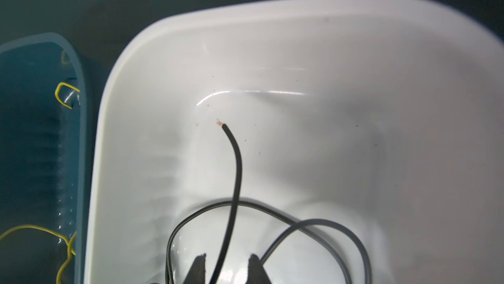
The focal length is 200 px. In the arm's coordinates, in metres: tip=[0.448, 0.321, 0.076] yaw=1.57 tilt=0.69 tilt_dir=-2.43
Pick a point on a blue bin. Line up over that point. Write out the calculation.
Blue bin: at (37, 137)
Where the gripper would land: (258, 232)
Error right in the image ≈ -0.239 m
Error up in the image ≈ 0.071 m
Image right, in the arm's axes = (cos(yaw), sin(yaw)) = (cos(1.57), sin(1.57)) = (0.001, 1.000)
Image up, in the arm's axes = (-sin(yaw), cos(yaw)) = (-1.000, 0.001)
Move = error right * image right + error up * image up = -0.239 * (0.001, 1.000) + 0.071 * (-1.000, 0.001) = (-0.071, -0.239) m
New position = tip + move = (0.448, 0.321) + (-0.071, -0.239) = (0.377, 0.082) m
Length of the move = sqrt((-0.071)^2 + (-0.239)^2) = 0.249 m
Lined up already (within 0.02 m)? 0.249 >= 0.02, so no
